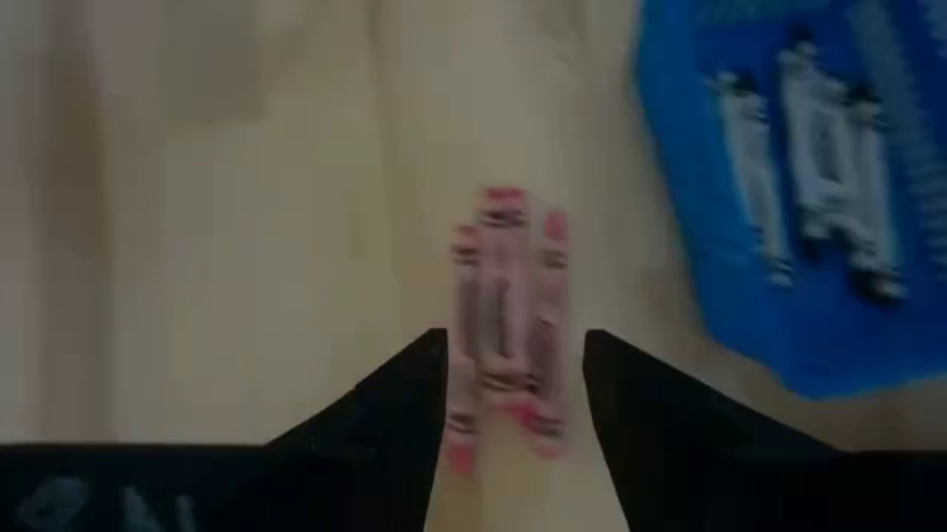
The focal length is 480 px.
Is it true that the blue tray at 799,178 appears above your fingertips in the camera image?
Yes.
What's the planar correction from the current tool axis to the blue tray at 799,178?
Roughly 4.5 inches to the right and 1.0 inches up.
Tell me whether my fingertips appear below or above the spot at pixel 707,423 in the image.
The fingertips appear above the spot at pixel 707,423 in the image.
